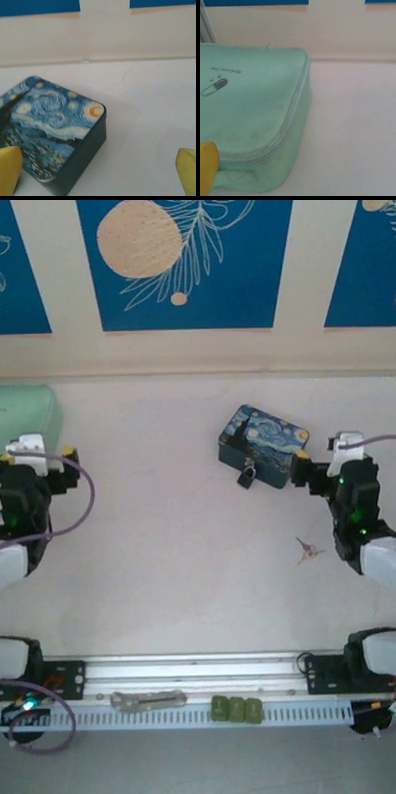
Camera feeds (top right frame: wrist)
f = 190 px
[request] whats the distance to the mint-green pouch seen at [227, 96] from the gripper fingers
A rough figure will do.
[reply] 0.20m from the fingertips.
